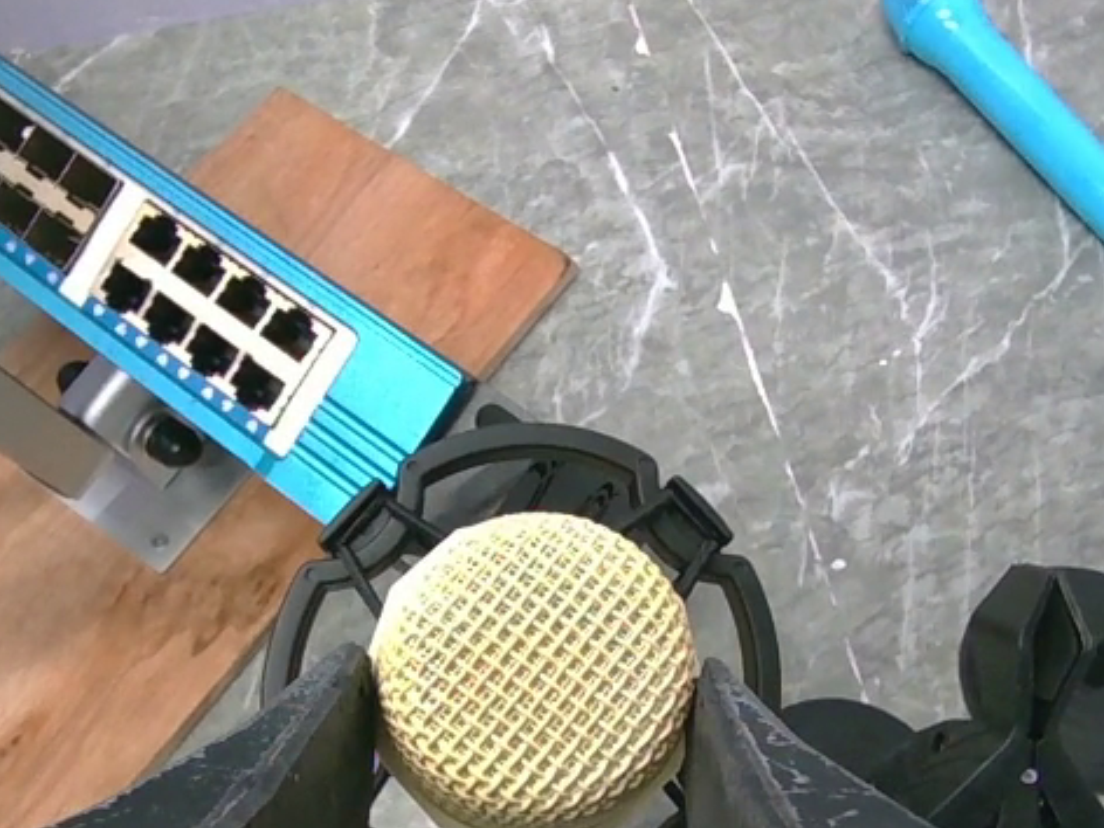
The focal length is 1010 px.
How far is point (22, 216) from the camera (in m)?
0.238
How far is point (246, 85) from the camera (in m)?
0.623
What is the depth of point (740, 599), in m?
0.195
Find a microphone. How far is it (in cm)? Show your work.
Pixel: (532, 642)
Edges: (379, 695), (696, 665)
Span in pixels = √((696 - 379)² + (695 - 665)²) = 318 px
Real span ≈ 4.1 cm
Depth = focal length · real span / span in pixels = 1010 · 4.1 / 318 = 13.0 cm
